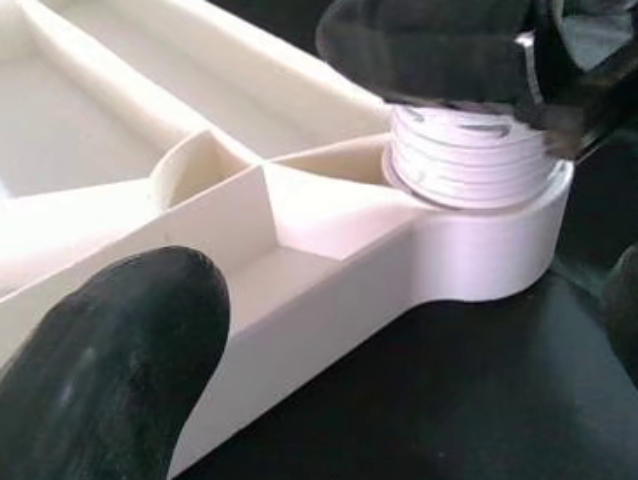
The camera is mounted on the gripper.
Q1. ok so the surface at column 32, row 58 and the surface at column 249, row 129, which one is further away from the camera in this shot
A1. the surface at column 32, row 58

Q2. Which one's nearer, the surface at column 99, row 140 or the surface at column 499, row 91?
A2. the surface at column 499, row 91

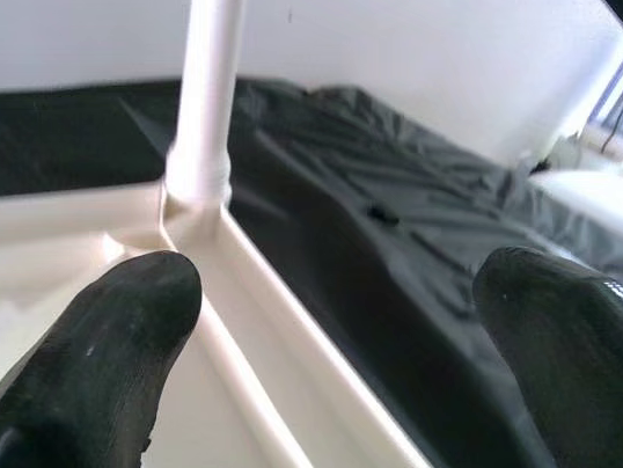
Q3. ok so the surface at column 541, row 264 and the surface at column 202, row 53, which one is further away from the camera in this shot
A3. the surface at column 202, row 53

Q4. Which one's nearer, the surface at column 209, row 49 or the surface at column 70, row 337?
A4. the surface at column 70, row 337

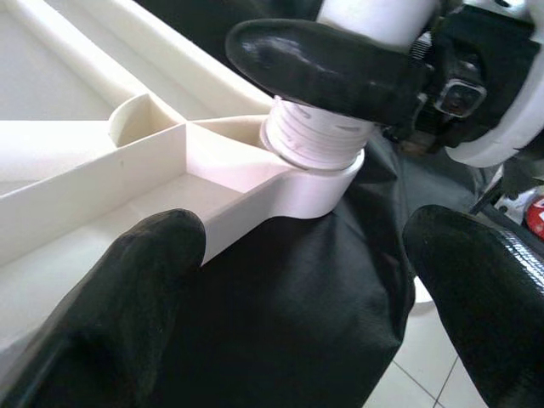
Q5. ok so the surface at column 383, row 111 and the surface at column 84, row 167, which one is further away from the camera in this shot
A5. the surface at column 84, row 167

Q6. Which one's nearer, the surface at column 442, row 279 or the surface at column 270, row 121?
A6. the surface at column 442, row 279

